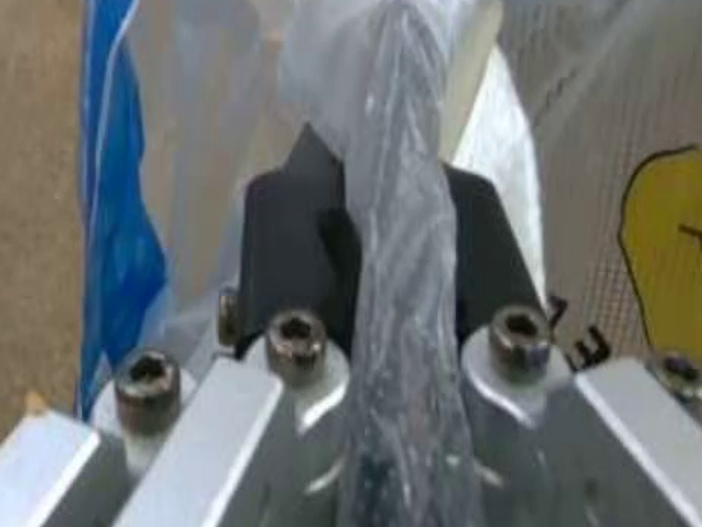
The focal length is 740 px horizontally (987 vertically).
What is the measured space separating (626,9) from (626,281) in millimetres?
76

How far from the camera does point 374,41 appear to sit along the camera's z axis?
12.0cm

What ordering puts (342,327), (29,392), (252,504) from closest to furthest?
(252,504) → (342,327) → (29,392)

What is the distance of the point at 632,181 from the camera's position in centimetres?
22.0

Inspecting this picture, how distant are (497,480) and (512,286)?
2.2cm

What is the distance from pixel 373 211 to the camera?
0.363 ft

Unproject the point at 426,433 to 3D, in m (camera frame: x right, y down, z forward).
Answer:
(0.010, 0.016, 0.098)

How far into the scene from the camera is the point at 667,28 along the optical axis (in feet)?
0.623

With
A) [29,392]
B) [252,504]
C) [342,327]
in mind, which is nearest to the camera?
[252,504]

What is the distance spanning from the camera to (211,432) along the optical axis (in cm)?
8.2

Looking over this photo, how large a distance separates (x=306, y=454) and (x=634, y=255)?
16.7 centimetres

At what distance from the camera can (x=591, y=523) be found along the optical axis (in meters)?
0.090

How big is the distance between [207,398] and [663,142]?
16.8 centimetres

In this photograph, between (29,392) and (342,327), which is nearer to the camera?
(342,327)

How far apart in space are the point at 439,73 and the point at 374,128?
0.012 meters

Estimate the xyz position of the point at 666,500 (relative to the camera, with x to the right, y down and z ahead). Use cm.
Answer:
(3.1, 1.7, 7.7)

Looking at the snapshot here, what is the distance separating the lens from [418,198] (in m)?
0.108

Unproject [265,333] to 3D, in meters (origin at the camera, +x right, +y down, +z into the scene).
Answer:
(-0.011, 0.007, 0.100)

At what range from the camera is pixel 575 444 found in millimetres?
91

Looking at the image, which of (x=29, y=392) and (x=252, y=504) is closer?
(x=252, y=504)

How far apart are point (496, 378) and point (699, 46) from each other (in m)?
0.131

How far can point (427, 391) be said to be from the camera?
0.099 m
